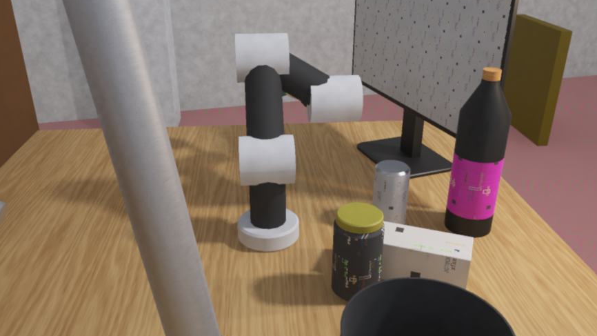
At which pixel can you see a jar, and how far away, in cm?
[356, 248], 78.1 cm

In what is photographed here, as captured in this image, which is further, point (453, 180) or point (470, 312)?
point (453, 180)

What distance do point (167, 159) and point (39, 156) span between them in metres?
1.046

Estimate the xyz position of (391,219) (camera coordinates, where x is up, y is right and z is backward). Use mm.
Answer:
(-97, 178, -1009)

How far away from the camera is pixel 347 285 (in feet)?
2.668

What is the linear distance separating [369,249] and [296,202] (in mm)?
358

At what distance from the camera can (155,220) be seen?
0.443 meters

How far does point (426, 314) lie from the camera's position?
71.9 centimetres

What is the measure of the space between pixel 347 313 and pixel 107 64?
1.356 ft

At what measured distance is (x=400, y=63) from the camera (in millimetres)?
1268

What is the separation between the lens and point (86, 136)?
1451 mm

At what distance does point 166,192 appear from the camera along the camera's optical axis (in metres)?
0.441

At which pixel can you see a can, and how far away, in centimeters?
(391, 190), 98.3 centimeters

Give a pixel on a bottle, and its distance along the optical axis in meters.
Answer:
(478, 158), 0.932 meters

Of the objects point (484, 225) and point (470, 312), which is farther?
point (484, 225)

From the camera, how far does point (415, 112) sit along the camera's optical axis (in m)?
1.241

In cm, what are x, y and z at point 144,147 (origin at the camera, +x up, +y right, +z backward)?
(1.6, -12.3, -42.3)

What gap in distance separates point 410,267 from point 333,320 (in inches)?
6.21

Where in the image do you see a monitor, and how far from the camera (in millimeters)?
[428, 61], 1160 millimeters

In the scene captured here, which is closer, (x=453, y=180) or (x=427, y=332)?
(x=427, y=332)

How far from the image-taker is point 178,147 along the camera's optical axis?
1387mm
